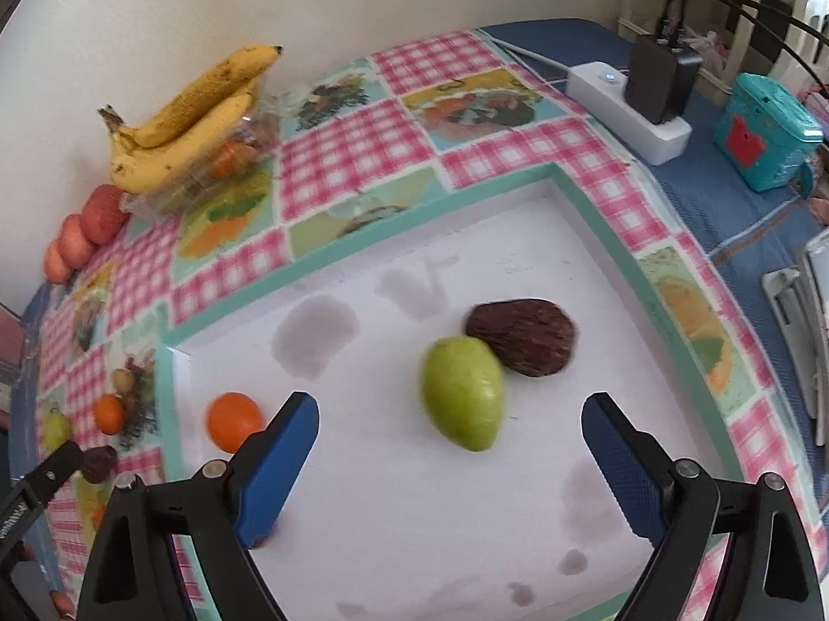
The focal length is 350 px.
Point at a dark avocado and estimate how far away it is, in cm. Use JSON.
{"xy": [524, 336], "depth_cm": 15.0}
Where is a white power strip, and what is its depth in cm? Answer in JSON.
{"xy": [620, 117], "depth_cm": 22.7}
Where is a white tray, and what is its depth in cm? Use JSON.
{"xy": [358, 245], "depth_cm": 19.5}
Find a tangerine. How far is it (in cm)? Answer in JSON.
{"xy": [234, 420], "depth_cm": 15.2}
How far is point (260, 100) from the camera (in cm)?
24.2
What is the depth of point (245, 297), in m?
0.190
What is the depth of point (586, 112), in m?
0.245
